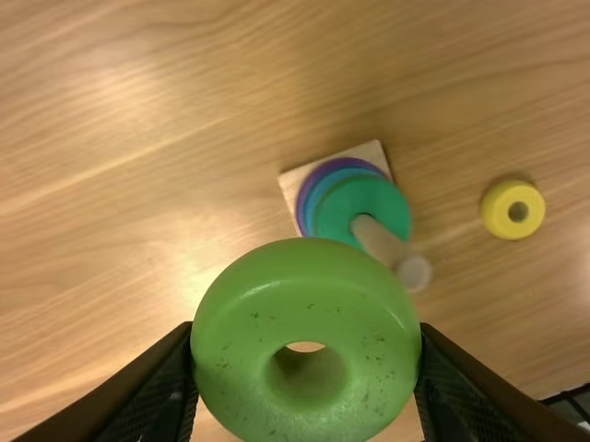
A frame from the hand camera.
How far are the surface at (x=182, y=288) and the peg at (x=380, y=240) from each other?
approx. 0.216 m
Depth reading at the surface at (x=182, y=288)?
approx. 0.315 m
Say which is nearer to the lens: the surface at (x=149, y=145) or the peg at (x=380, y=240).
the peg at (x=380, y=240)
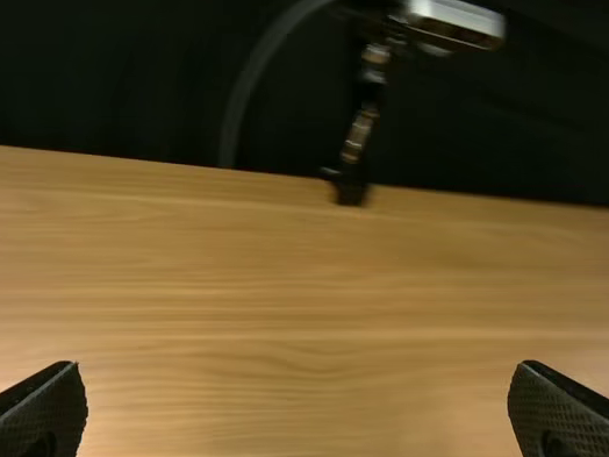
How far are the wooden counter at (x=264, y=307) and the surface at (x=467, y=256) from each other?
approx. 0.289 m
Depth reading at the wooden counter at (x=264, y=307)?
approx. 0.457 m
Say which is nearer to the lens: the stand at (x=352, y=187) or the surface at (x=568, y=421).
the surface at (x=568, y=421)
